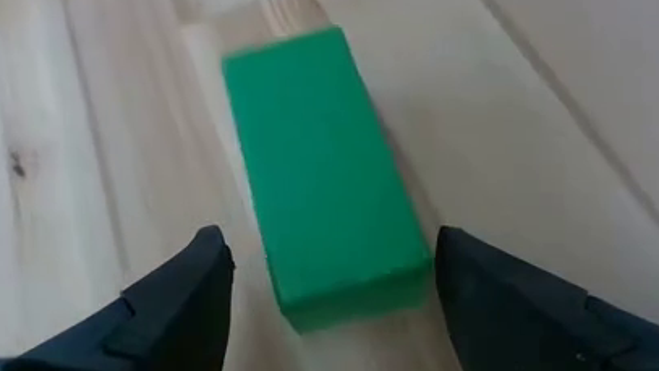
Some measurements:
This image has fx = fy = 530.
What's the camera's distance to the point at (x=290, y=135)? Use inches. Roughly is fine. 4 inches.
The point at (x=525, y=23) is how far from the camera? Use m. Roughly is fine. 0.15 metres.
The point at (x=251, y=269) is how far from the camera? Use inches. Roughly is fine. 5 inches.
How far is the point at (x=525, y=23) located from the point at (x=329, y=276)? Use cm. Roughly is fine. 10 centimetres.
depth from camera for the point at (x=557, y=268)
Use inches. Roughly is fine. 5 inches.
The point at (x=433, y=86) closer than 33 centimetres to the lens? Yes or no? Yes.
